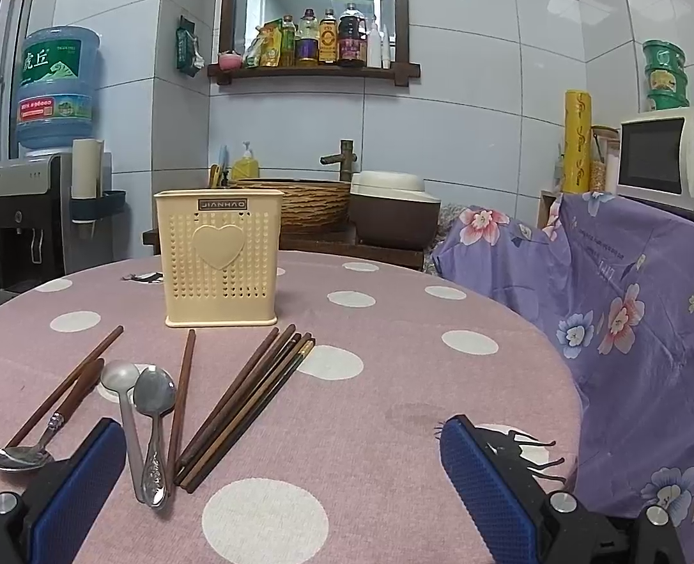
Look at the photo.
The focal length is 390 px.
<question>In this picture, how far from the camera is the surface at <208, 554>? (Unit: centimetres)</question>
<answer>16 cm</answer>
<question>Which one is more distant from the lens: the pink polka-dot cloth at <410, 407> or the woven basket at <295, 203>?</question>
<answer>the woven basket</answer>
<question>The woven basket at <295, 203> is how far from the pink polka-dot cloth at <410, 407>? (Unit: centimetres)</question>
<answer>79 cm</answer>
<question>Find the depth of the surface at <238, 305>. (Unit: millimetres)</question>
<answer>438 mm</answer>
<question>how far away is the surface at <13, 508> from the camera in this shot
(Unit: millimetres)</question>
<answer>48 mm</answer>
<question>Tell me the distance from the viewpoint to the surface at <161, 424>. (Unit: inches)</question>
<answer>10 in</answer>
